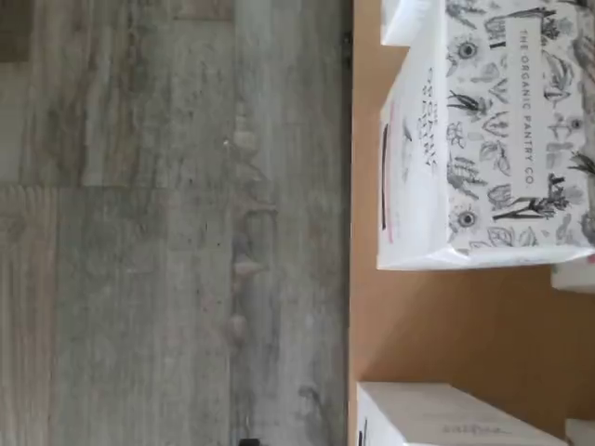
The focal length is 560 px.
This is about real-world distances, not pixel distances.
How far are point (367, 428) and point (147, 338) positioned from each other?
0.715ft

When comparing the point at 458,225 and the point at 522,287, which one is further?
the point at 522,287

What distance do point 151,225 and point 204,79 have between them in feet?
0.442

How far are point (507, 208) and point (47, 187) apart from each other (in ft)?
1.262

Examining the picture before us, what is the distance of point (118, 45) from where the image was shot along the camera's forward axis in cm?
48.7

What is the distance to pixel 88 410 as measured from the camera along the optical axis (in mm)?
453

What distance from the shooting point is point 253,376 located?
463 millimetres

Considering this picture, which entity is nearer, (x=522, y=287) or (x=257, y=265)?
(x=522, y=287)

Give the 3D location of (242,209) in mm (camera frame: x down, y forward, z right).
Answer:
(-20, 477, -54)

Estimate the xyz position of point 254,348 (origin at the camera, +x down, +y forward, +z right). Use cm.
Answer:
(9.6, 46.5, -4.3)

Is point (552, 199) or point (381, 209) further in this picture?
point (381, 209)

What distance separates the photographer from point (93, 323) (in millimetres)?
460

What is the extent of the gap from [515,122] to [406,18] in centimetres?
18.2

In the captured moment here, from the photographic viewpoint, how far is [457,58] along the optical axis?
0.236 m

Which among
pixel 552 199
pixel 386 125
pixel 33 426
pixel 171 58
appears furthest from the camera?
pixel 171 58

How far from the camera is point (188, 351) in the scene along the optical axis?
46.2 centimetres

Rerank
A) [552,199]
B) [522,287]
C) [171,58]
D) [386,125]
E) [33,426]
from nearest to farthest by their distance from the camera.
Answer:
[552,199] < [386,125] < [522,287] < [33,426] < [171,58]

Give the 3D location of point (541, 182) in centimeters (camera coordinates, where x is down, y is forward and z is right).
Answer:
(-2.0, 22.5, 9.4)

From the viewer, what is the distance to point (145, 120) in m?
0.480

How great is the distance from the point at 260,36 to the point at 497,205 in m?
0.335

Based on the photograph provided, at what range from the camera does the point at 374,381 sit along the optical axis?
39.9 cm

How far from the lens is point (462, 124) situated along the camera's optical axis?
232 millimetres

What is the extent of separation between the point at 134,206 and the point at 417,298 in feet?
0.803
